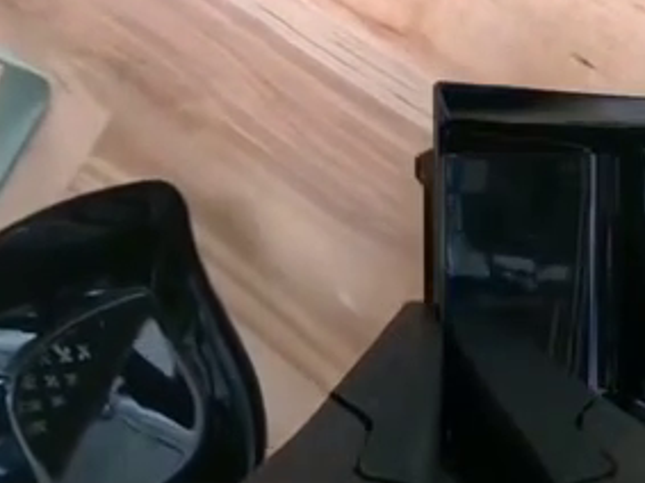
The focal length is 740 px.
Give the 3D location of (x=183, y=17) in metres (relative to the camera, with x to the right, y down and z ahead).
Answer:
(-0.034, -0.055, 0.180)

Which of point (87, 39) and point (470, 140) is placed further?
point (87, 39)

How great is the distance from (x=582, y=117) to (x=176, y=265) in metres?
0.09

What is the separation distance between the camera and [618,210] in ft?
0.38

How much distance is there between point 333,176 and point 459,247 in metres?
0.06

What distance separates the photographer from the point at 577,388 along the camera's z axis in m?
0.07

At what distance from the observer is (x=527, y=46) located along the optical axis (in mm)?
162

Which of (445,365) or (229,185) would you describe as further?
(229,185)

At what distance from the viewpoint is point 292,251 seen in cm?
17.3

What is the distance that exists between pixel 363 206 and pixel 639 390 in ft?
0.25

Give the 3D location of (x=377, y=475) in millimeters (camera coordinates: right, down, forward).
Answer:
(5, 19, 60)

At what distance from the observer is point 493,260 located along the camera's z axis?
11.4cm

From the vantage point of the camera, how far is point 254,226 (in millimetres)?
175

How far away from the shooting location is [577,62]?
159mm

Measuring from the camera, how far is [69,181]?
0.19 meters

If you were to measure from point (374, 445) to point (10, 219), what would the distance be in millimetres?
150

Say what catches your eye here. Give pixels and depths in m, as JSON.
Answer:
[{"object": "square black dish", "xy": [605, 238], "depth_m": 0.116}]

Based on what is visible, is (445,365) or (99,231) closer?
(445,365)
